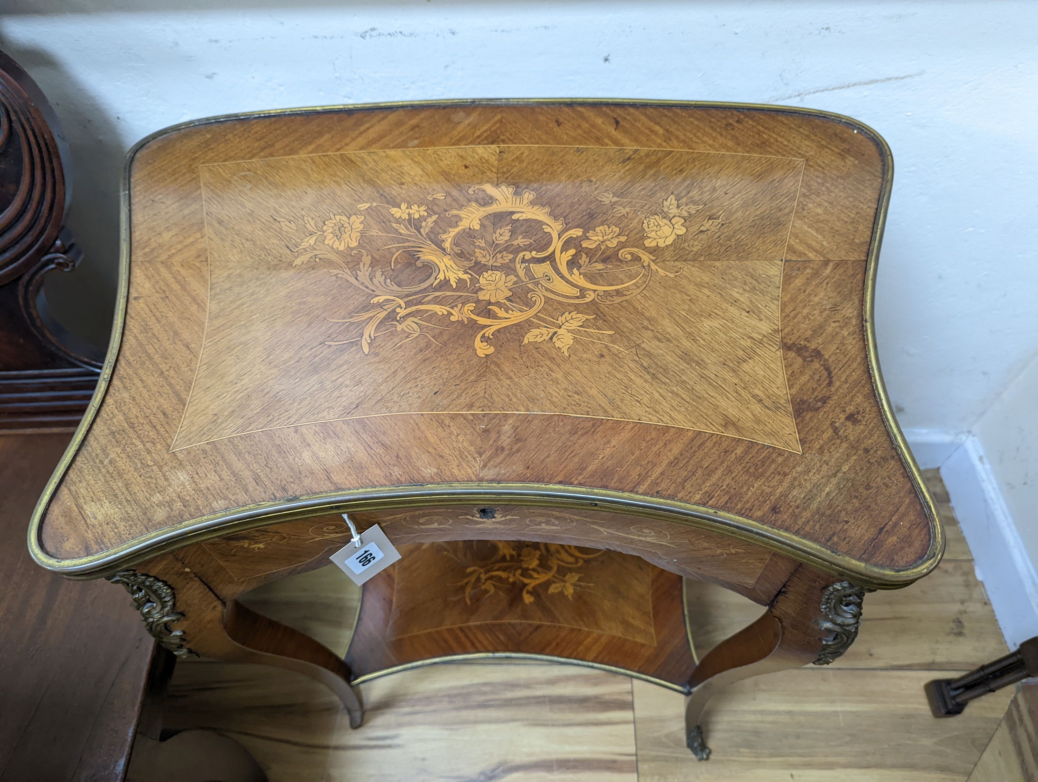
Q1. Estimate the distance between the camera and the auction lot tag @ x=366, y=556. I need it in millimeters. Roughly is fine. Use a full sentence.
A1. The distance between the lens and the auction lot tag @ x=366, y=556 is 551 mm.

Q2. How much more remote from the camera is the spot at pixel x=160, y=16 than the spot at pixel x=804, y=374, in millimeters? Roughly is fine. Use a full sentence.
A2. The extra depth of the spot at pixel x=160, y=16 over the spot at pixel x=804, y=374 is 152 mm.

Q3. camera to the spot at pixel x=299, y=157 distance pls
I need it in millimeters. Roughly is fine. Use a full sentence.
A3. The estimated depth of the spot at pixel x=299, y=157 from the camera is 637 mm.

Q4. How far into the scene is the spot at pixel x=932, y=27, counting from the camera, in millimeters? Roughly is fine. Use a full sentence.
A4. From the lens, the spot at pixel x=932, y=27 is about 656 mm away.

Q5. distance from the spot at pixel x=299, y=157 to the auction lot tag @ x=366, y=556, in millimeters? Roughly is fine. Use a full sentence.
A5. The 3D distance between the spot at pixel x=299, y=157 and the auction lot tag @ x=366, y=556 comes to 327 mm.

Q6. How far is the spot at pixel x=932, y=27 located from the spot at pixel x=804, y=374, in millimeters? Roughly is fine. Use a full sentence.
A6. The vector from the spot at pixel x=932, y=27 to the spot at pixel x=804, y=374 has a length of 361 mm.

